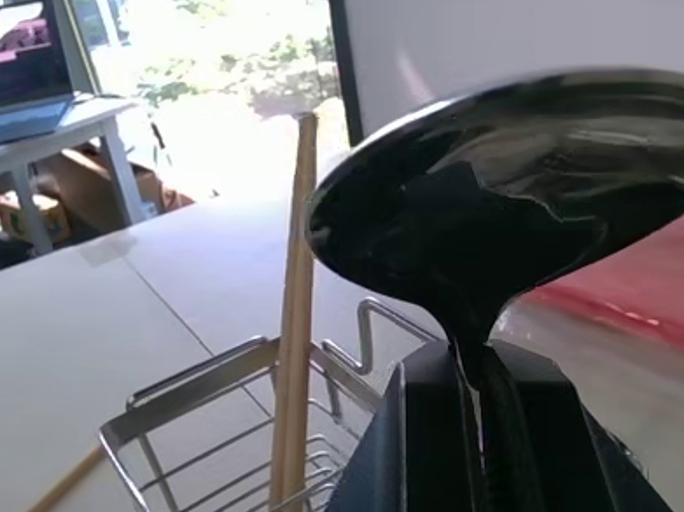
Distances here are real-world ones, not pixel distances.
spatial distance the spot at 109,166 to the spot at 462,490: 56.0 inches
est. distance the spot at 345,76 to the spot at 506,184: 43.2 inches
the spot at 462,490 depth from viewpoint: 2.6 inches
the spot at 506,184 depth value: 3.4 inches
